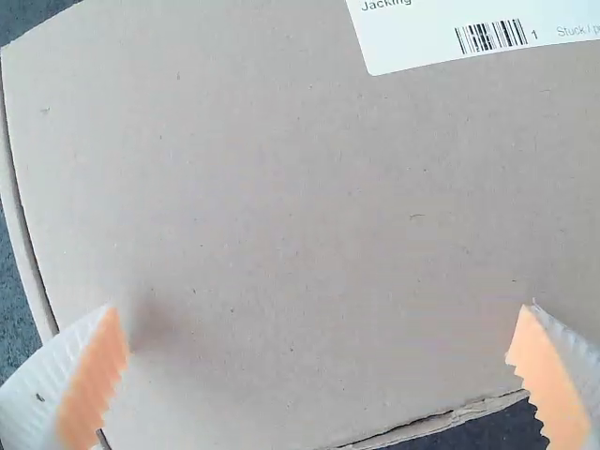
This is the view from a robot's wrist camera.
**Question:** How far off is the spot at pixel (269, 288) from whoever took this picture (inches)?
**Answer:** approximately 5.4 inches

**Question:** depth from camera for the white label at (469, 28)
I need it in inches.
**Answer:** approximately 5.3 inches

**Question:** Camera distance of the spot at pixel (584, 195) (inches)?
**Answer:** approximately 5.4 inches

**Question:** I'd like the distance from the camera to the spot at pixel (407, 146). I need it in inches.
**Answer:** approximately 5.3 inches

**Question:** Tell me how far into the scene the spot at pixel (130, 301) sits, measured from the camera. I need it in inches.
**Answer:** approximately 5.3 inches

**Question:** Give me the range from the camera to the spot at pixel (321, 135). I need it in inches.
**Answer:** approximately 5.4 inches

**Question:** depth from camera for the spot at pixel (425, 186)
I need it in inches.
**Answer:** approximately 5.2 inches

